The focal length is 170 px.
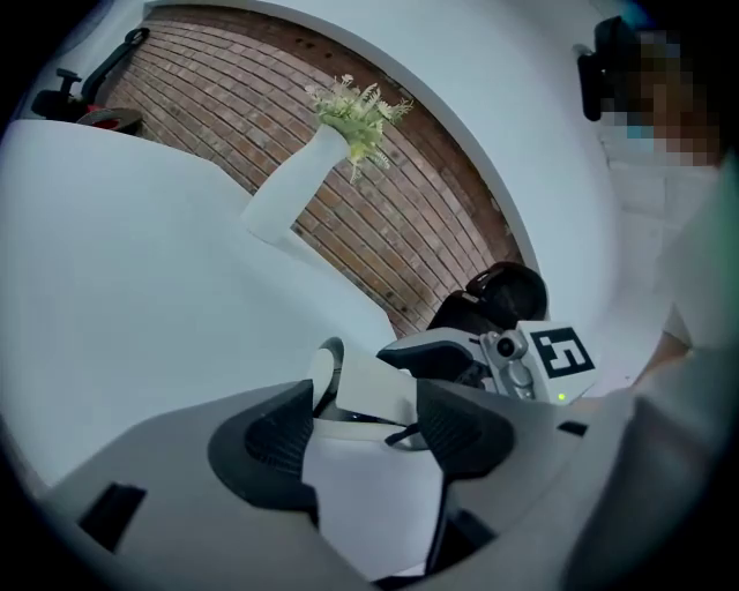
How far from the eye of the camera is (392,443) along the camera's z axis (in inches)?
4.16

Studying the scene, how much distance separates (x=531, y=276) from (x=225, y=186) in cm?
83.4

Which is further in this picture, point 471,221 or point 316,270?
point 471,221

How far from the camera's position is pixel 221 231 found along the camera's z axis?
20.5 centimetres

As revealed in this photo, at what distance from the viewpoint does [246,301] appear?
16.4 centimetres

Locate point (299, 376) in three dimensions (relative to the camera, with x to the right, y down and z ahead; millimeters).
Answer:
(-66, 77, 147)

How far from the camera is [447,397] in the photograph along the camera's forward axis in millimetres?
67

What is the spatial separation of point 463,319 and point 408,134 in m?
0.720

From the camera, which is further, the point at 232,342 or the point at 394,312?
the point at 394,312

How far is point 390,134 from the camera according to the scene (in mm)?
527

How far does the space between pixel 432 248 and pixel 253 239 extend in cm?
66.4

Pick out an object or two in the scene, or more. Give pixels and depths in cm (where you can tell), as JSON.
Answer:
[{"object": "white vase", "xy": [288, 191], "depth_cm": 26.7}, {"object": "case", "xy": [367, 390]}]

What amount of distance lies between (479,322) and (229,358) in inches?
21.33

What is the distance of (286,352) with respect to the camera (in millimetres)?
159

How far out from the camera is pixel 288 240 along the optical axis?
15.86 inches

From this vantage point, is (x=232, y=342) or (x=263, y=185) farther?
(x=263, y=185)

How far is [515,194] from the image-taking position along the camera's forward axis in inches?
21.03

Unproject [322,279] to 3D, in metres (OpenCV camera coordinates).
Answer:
(-0.110, -0.033, 0.391)
